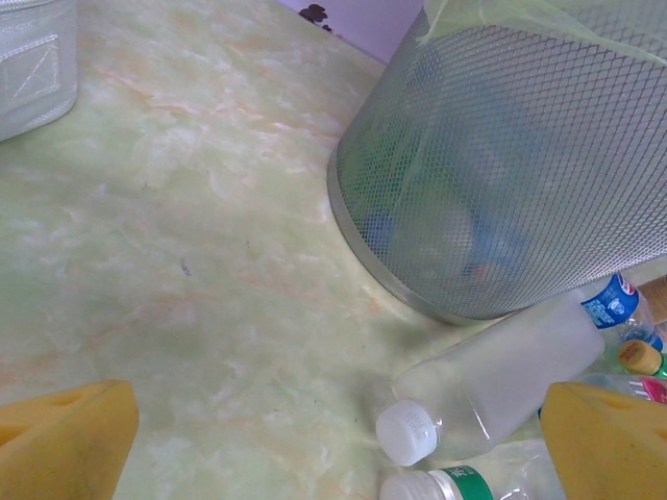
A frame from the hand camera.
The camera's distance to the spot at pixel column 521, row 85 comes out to 188 mm.
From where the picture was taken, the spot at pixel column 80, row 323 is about 201 mm away.
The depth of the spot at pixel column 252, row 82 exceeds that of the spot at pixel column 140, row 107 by 72 mm.
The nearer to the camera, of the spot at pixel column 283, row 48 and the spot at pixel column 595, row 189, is the spot at pixel column 595, row 189.
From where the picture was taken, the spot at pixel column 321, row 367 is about 252 mm away.
